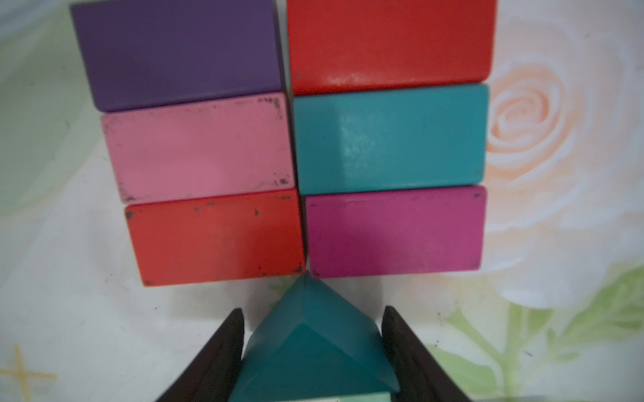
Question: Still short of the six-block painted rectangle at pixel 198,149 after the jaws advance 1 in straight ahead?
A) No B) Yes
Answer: A) No

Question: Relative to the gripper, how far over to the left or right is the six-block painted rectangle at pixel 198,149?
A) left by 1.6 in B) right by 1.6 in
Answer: A) left by 1.6 in

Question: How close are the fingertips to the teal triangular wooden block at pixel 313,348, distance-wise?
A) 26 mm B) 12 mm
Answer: A) 26 mm

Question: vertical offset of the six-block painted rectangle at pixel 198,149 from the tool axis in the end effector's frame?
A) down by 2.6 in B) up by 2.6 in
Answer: B) up by 2.6 in

